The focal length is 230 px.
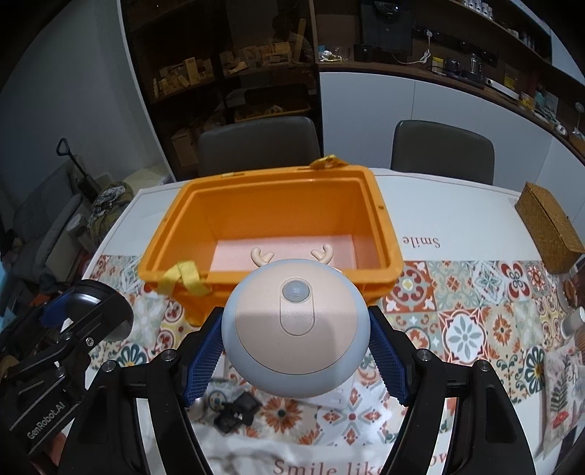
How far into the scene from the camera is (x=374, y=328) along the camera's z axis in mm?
95

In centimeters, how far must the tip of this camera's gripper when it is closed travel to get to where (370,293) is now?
11.0

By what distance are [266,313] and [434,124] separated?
2.219ft

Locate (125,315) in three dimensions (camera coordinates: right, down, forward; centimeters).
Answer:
(-11.1, 4.2, 11.2)

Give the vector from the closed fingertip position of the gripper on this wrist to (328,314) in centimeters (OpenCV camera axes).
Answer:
(1.2, -1.1, -3.9)

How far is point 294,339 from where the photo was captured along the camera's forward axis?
85 mm

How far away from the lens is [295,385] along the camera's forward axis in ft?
0.263

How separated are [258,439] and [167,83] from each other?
135.8 cm

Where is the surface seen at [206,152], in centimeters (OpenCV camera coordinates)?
(-28.1, -30.9, 61.8)

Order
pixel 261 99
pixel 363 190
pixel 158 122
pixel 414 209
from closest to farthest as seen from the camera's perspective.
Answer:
pixel 363 190, pixel 414 209, pixel 158 122, pixel 261 99

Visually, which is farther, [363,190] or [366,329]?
[363,190]

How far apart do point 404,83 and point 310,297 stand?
980 mm

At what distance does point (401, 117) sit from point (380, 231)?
842 mm

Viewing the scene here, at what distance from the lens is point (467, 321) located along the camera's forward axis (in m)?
0.279

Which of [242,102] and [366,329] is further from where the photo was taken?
[242,102]

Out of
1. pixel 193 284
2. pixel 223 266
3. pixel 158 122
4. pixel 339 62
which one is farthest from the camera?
pixel 158 122

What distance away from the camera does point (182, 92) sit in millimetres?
787

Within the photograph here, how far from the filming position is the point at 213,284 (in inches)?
8.56

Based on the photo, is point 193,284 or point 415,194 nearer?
point 193,284

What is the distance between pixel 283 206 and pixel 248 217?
66 mm

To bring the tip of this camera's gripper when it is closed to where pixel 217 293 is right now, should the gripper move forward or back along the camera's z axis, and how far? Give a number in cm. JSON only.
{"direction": "forward", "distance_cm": 10.1}

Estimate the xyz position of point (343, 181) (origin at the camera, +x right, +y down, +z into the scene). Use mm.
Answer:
(70, -103, 314)

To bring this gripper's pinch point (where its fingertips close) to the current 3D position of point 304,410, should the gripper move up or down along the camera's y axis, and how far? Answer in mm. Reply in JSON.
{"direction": "down", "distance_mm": 170}

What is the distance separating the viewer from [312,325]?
0.087 meters

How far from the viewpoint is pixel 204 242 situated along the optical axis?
370 millimetres

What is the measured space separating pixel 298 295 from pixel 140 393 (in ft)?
0.252

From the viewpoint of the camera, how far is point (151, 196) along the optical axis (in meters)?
0.613
